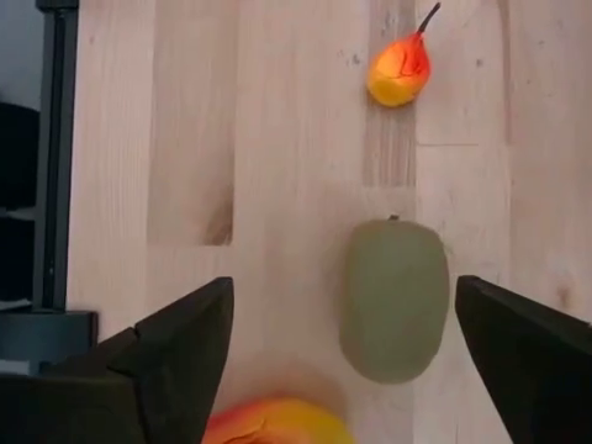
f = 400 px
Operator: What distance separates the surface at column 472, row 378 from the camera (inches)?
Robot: 7.6 inches
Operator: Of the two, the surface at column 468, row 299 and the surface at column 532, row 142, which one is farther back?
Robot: The surface at column 532, row 142
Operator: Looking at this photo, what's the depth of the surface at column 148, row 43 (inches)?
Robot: 8.6 inches
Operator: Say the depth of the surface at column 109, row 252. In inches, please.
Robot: 8.5 inches
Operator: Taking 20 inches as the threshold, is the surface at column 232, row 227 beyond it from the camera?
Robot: No
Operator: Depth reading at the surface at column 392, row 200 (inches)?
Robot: 7.9 inches
